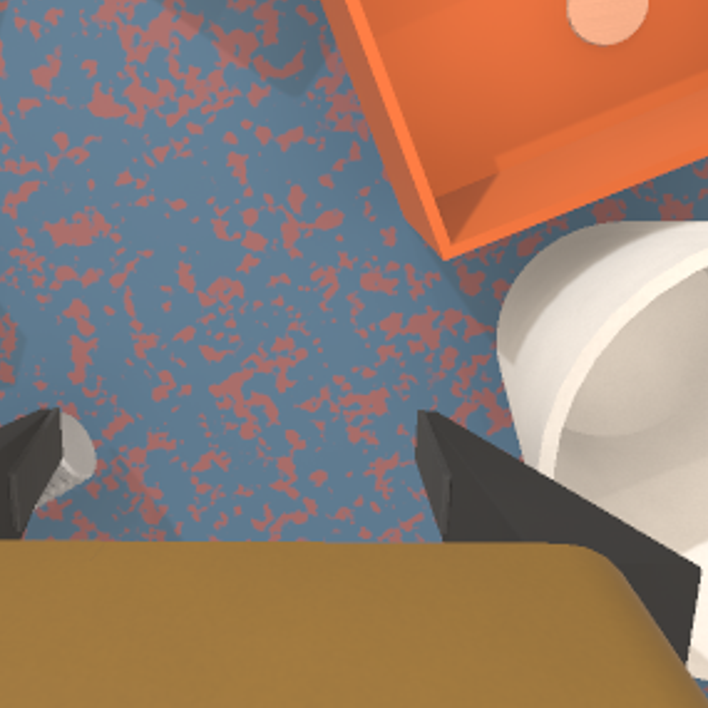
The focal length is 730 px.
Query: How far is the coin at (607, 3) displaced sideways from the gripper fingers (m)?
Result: Right by 0.091 meters.
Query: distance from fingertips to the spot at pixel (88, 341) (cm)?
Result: About 6.0 centimeters.
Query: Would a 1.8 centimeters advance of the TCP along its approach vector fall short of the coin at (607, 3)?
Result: Yes.
